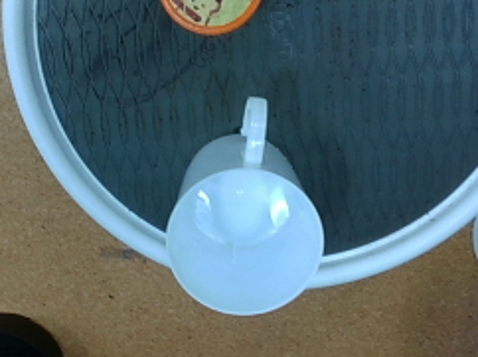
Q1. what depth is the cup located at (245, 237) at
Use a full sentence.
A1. The cup located at (245, 237) lies at roughly 342 mm from the camera.

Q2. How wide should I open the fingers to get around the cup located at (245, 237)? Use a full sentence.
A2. The cup located at (245, 237) measures 68 mm across.

